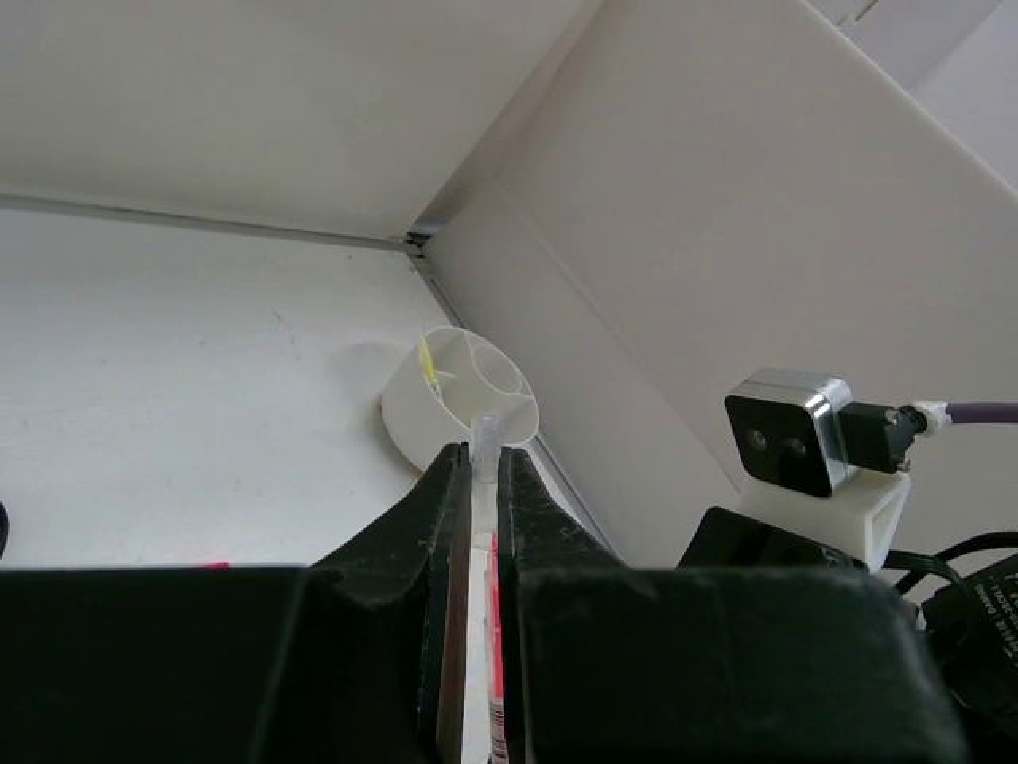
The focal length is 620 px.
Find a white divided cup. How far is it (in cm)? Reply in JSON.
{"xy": [479, 378], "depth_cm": 58.8}
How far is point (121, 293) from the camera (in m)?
0.526
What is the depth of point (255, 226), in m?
0.710
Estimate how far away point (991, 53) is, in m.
1.021
